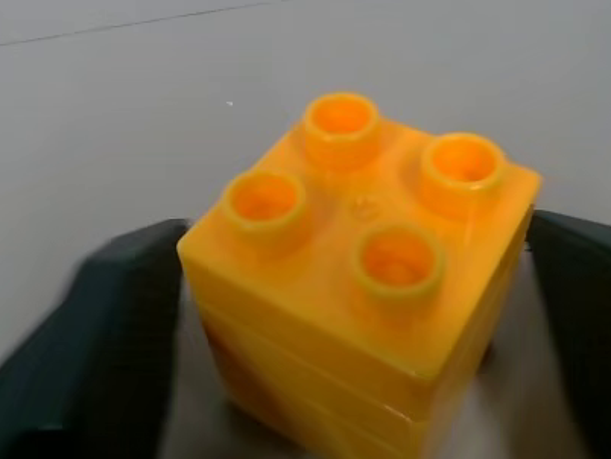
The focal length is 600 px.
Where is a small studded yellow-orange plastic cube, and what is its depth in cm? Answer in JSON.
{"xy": [351, 265], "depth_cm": 6.8}
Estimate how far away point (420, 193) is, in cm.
7.9
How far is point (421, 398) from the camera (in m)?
0.066
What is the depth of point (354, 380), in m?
0.071
